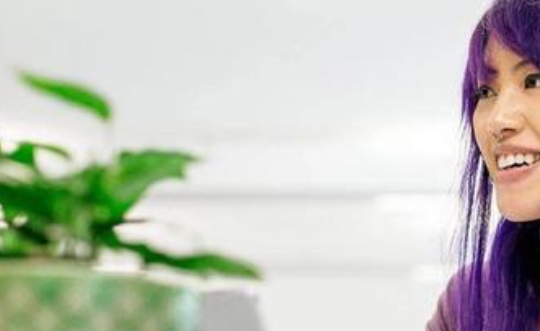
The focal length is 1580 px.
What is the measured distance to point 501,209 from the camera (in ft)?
4.98

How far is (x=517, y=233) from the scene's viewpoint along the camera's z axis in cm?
158

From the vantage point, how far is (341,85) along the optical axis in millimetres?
7286

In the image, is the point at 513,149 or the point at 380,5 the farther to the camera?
the point at 380,5

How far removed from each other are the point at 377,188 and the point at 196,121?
5.54ft

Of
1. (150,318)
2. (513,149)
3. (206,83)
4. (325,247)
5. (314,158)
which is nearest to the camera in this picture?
(150,318)

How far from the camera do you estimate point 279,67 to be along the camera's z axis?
701 centimetres

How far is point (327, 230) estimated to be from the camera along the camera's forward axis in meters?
10.6

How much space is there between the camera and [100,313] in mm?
652

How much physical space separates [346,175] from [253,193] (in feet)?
2.04

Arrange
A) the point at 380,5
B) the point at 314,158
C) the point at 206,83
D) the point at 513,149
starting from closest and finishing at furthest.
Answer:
1. the point at 513,149
2. the point at 380,5
3. the point at 206,83
4. the point at 314,158

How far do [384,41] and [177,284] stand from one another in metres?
5.96

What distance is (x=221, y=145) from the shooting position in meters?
8.48

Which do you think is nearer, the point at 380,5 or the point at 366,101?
the point at 380,5

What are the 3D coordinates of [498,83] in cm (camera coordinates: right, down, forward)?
(23, -8, 156)

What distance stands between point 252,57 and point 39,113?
1.36 m

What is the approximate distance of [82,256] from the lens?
2.38 feet

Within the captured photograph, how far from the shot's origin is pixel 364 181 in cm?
915

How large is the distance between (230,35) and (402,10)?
76 centimetres

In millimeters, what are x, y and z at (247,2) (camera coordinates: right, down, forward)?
(-88, -632, 6154)

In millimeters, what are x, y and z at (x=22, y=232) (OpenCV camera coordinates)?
(-116, 31, 746)

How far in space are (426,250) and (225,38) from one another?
15.7ft

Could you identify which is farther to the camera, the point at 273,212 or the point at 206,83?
the point at 273,212
